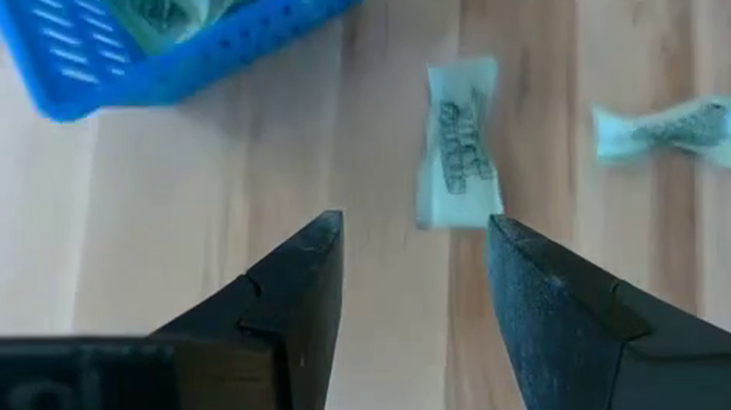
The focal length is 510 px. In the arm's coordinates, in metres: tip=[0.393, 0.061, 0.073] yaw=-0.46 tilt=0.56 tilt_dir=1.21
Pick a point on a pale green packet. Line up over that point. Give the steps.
Pale green packet: pixel (458, 201)
Going straight down, the gripper lands at: (419, 248)
Gap right in the picture: about 0.013 m
Gap up in the picture: about 0.016 m
Picture right, in the arm's axes = (cos(yaw), sin(yaw)) = (cos(-0.46), sin(-0.46)) = (0.896, -0.444)
Picture up, in the arm's axes = (-sin(yaw), cos(yaw)) = (0.444, 0.896)
Move = gap right * picture right + gap up * picture up = 0.013 * (0.896, -0.444) + 0.016 * (0.444, 0.896) = (0.019, 0.009) m
New position = tip + move = (0.393, 0.061) + (0.019, 0.009) = (0.412, 0.070) m
Length of the move = sqrt(0.019^2 + 0.009^2) = 0.021 m
Lined up before moving (within 0.02 m)? 0.021 >= 0.02, so no
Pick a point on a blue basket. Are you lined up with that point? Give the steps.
Blue basket: pixel (87, 70)
Going straight down, the gripper lands at: (419, 248)
Gap right in the picture: about -0.101 m
Gap up in the picture: about 0.054 m
Picture right, in the arm's axes = (cos(yaw), sin(yaw)) = (cos(-0.46), sin(-0.46)) = (0.896, -0.444)
Picture up, in the arm's axes = (-sin(yaw), cos(yaw)) = (0.444, 0.896)
Move = gap right * picture right + gap up * picture up = -0.101 * (0.896, -0.444) + 0.054 * (0.444, 0.896) = (-0.067, 0.093) m
New position = tip + move = (0.393, 0.061) + (-0.067, 0.093) = (0.326, 0.154) m
Length of the move = sqrt((-0.067)^2 + 0.093^2) = 0.115 m
Lined up (within 0.02 m)? 0.115 >= 0.02, so no
